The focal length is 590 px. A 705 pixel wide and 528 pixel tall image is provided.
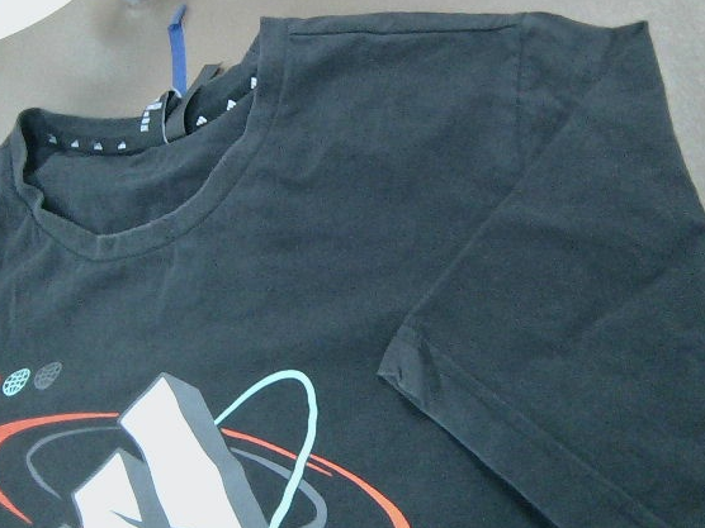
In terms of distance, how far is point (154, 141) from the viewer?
0.344m

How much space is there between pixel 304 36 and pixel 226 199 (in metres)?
0.100

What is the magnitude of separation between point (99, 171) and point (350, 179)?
161 millimetres

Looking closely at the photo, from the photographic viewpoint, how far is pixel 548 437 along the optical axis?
8.96 inches

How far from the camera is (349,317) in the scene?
277 mm

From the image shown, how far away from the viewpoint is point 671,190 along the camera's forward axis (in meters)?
0.236

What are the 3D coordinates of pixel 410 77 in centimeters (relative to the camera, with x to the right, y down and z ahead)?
(2.9, -9.5, 29.6)

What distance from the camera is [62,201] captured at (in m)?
0.357

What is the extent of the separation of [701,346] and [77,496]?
0.301 m

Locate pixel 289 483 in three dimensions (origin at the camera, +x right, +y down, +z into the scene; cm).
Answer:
(-2.9, 10.0, 27.0)

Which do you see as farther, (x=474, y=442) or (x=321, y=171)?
(x=321, y=171)

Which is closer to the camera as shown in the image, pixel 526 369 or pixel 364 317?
pixel 526 369

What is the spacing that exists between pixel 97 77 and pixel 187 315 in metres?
0.185

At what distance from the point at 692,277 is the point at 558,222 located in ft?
0.178

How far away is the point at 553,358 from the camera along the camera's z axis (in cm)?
23.6

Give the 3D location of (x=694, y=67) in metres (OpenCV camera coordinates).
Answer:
(0.148, -0.085, 0.252)

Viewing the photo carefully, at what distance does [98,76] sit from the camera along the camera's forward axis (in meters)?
0.381

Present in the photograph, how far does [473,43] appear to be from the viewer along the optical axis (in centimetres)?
28.7

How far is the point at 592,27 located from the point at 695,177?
0.276 feet

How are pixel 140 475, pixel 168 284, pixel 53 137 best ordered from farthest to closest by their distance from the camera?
pixel 53 137, pixel 168 284, pixel 140 475

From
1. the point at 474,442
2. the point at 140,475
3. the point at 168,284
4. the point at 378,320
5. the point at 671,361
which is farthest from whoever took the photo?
the point at 168,284

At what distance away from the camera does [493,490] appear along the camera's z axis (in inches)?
9.36

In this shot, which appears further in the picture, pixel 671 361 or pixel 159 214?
pixel 159 214
